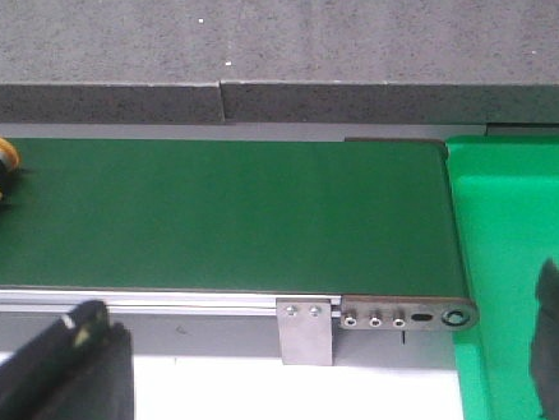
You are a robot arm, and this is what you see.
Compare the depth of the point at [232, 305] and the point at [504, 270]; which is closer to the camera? The point at [232, 305]
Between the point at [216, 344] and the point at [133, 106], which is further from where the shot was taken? The point at [133, 106]
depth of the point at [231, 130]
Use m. 0.539 m
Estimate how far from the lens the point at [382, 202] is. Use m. 0.432 m
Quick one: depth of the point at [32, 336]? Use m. 0.462 m
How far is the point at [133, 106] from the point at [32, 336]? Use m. 0.195 m
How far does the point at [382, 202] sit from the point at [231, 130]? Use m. 0.168 m
